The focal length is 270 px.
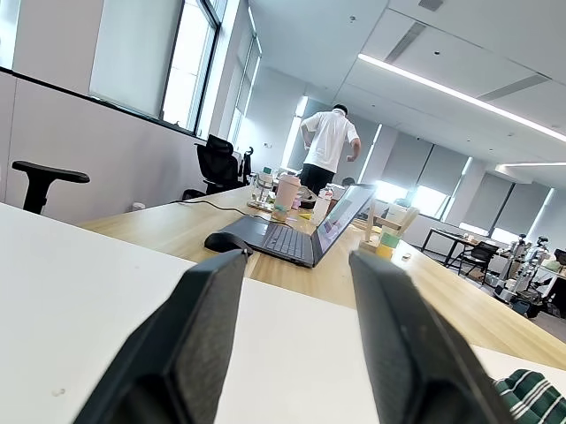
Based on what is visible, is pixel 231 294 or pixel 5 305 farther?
pixel 5 305

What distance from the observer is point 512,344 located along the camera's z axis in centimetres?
53.4

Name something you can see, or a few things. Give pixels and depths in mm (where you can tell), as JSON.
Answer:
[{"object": "laptop", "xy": [304, 238]}, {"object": "T-shirt", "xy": [536, 397], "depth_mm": 272}]

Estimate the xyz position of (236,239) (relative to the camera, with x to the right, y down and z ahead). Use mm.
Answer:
(-101, 17, 512)

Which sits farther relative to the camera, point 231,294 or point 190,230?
point 190,230

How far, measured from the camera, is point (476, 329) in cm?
54.4

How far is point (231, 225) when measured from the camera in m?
0.66

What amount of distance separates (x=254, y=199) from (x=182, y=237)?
596mm

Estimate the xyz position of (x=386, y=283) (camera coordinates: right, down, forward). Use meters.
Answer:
(0.026, 0.014, 0.071)

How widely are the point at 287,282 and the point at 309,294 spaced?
46mm

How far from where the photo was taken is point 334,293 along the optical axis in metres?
0.47

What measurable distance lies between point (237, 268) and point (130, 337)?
0.04 metres

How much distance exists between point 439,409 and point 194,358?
0.167 ft

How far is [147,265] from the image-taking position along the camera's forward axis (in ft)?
1.17

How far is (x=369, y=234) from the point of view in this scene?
3.281 ft

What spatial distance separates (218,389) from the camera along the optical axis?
73 mm

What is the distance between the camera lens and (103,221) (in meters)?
0.45

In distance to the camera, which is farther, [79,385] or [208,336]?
[79,385]
